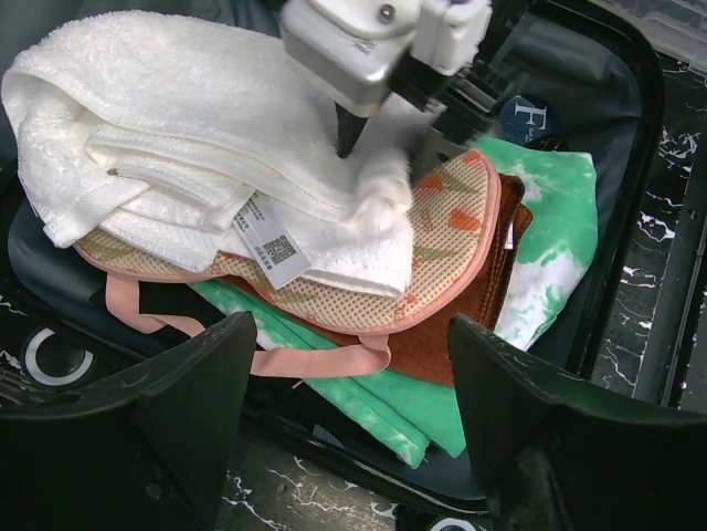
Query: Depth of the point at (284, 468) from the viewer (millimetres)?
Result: 364
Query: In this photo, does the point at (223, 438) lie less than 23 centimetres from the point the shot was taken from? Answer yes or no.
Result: Yes
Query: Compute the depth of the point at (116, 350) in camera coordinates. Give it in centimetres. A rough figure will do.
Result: 26
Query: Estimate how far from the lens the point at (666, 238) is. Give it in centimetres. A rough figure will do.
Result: 45
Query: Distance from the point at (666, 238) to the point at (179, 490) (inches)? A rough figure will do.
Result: 20
